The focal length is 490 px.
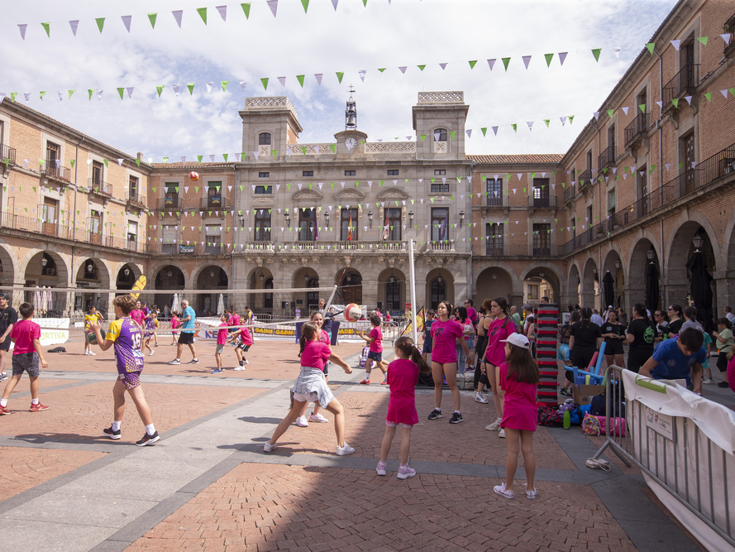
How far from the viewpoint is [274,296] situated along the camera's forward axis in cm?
3435

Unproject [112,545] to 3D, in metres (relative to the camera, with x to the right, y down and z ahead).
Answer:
(-1.72, 1.82, 3.27)

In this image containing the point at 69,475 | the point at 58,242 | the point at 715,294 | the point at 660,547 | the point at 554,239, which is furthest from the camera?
the point at 554,239

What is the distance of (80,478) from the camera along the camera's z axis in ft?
14.6

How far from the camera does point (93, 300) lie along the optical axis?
103ft

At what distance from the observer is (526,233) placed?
33.7 m

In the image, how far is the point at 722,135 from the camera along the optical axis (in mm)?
15244

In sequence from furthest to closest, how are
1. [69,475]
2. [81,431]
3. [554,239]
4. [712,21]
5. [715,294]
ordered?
[554,239] > [715,294] > [712,21] > [81,431] > [69,475]

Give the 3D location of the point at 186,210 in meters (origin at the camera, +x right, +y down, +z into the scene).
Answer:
(-13.50, -4.87, 36.16)

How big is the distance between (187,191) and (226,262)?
6606 millimetres

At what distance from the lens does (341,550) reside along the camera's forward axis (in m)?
3.33

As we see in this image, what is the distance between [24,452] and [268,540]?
3.47m

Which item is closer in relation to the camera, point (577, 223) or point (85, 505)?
point (85, 505)

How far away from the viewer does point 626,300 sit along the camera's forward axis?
2183 cm

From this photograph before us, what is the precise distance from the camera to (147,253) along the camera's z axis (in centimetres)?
3566

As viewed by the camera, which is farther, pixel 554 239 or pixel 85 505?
pixel 554 239

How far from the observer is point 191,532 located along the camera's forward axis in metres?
3.51

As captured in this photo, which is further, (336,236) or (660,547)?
(336,236)

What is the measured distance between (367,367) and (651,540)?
666 centimetres

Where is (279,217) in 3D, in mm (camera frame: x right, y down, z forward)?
(-6204, -4120, 34068)

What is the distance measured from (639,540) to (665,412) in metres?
0.96

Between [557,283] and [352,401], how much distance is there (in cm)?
3070

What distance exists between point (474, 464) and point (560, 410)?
8.22 feet
